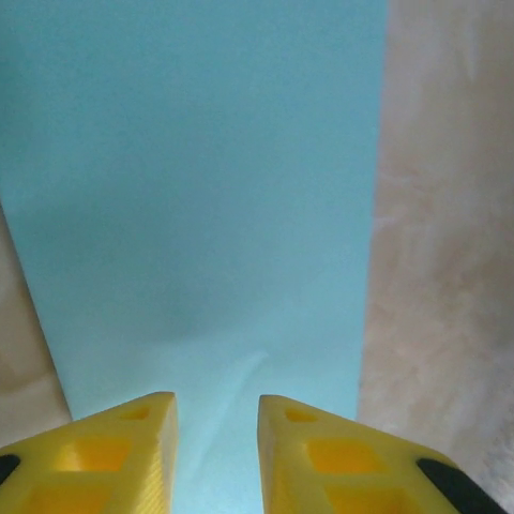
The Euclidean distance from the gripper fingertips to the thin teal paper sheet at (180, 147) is 5.9 centimetres.
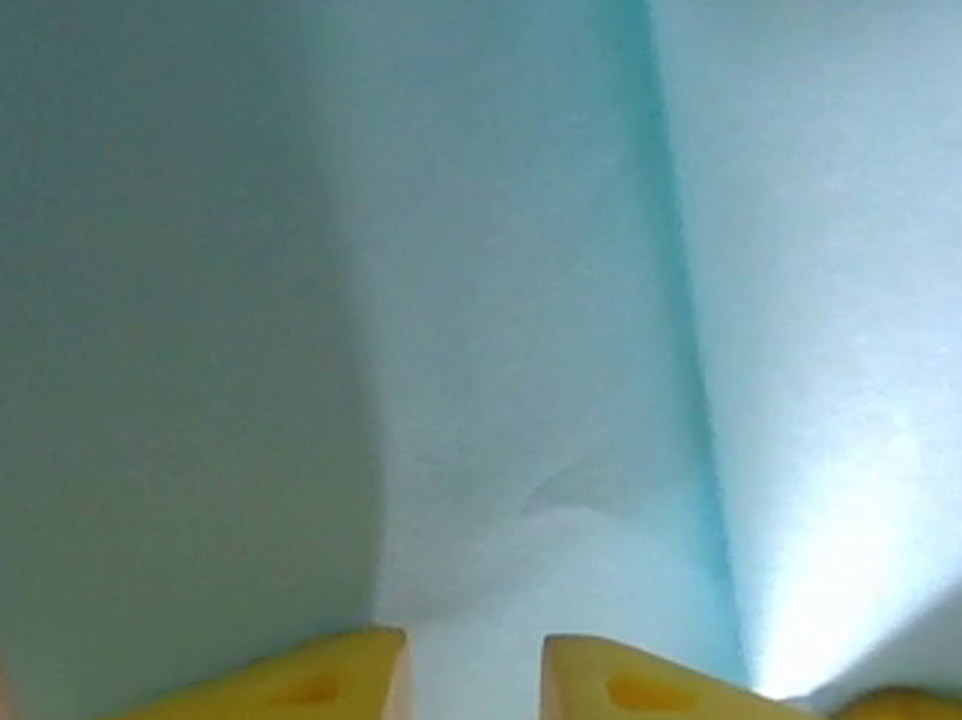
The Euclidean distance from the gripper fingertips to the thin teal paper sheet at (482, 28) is 5.5 centimetres.
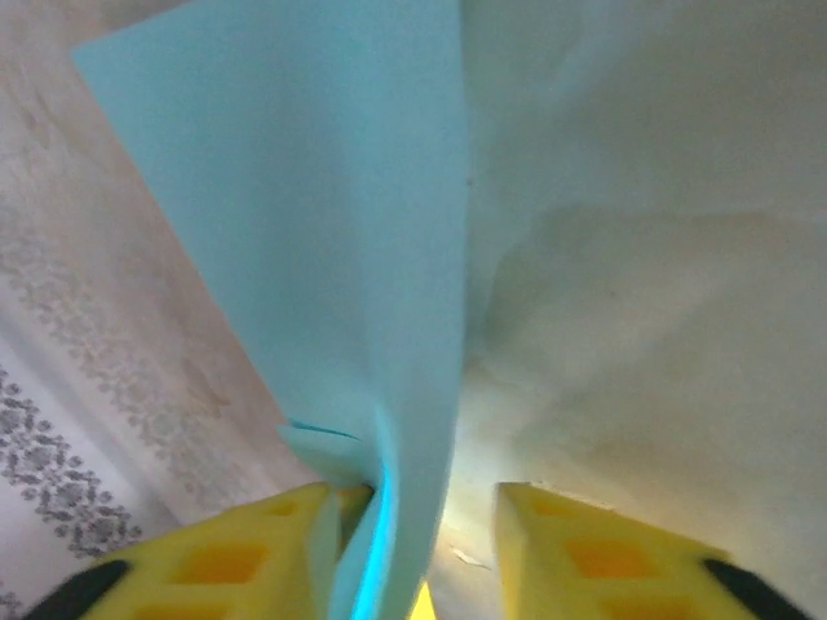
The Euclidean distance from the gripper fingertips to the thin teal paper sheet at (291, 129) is 6.9 centimetres.
